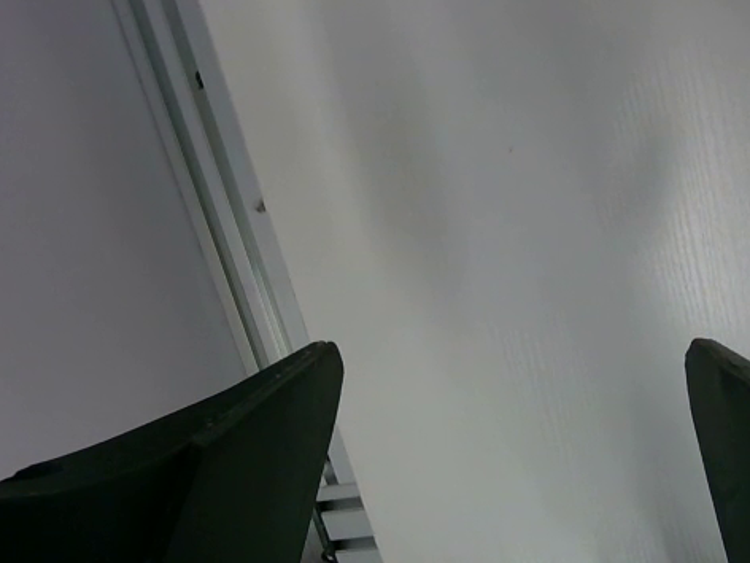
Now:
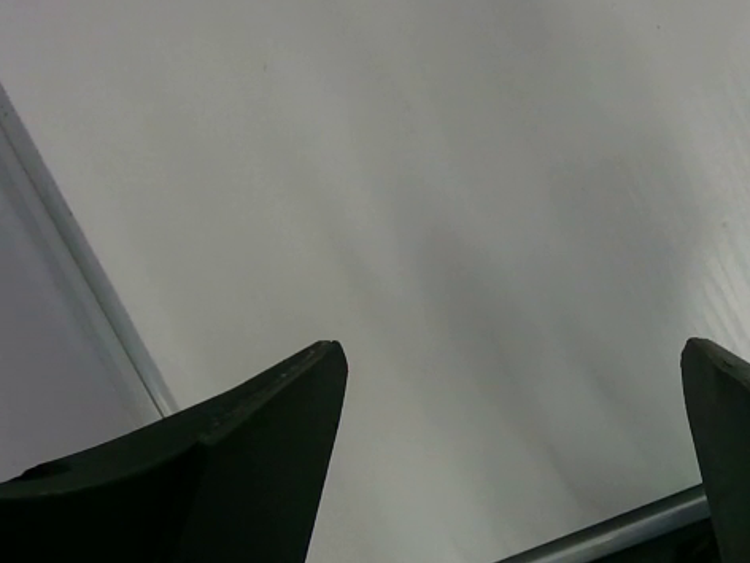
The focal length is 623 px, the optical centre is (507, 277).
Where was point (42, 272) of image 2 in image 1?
[206, 245]
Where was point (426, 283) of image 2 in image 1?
[606, 378]
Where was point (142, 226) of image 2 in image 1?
[344, 252]
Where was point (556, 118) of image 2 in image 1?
out of view
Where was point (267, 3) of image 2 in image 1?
[534, 95]
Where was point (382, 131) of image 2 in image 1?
[609, 243]
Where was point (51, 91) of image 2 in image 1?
[281, 101]
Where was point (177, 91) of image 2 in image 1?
[416, 144]
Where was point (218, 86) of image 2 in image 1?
[460, 153]
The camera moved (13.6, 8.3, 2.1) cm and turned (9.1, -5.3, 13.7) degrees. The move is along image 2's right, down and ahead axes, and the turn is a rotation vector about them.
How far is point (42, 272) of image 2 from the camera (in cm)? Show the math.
Match in image 1: (206, 245)
Lens distortion: small
Without the rotation = (206, 245) rotated by (-9.1, 5.3, -13.7) degrees = (283, 407)
Shift in x = 283 - 42 = 241 px
Pixels from centre = 283 - 507 = -224 px
Depth = (focal length * move right - pixels from centre * move ahead) / shift = (623 * 13.6 - (-224) * 2.1) / 241 = (8472.8 - (-470.4)) / 241 = 8943.2 / 241 = 37.1 cm
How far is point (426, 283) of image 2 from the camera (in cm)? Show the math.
Match in image 1: (606, 378)
Lens distortion: small
Without the rotation = (606, 378) rotated by (-9.1, 5.3, -13.7) degrees = (705, 450)
Shift in x = 705 - 426 = 279 px
Pixels from centre = 705 - 507 = 198 px
Depth = (focal length * move right - pixels from centre * move ahead) / shift = (623 * 13.6 - 198 * 2.1) / 279 = (8472.8 - 415.8) / 279 = 8057 / 279 = 28.9 cm
